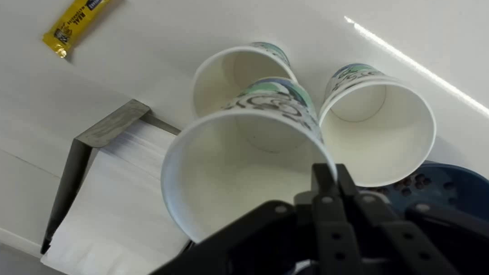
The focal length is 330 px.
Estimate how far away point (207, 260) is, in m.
0.09
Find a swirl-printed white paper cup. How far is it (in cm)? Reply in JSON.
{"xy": [376, 117], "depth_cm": 34.9}
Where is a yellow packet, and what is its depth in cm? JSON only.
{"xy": [72, 26], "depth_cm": 34.8}
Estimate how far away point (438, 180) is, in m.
0.39
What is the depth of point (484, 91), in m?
0.35
